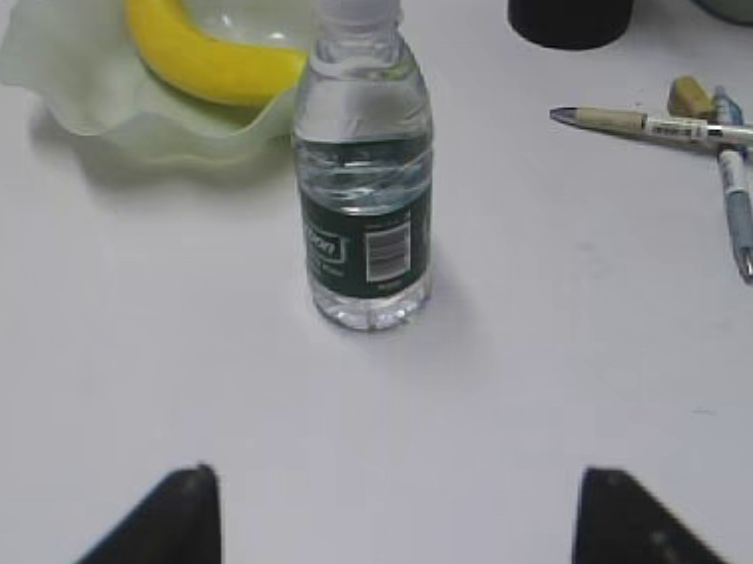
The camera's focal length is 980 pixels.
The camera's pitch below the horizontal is 47 degrees.
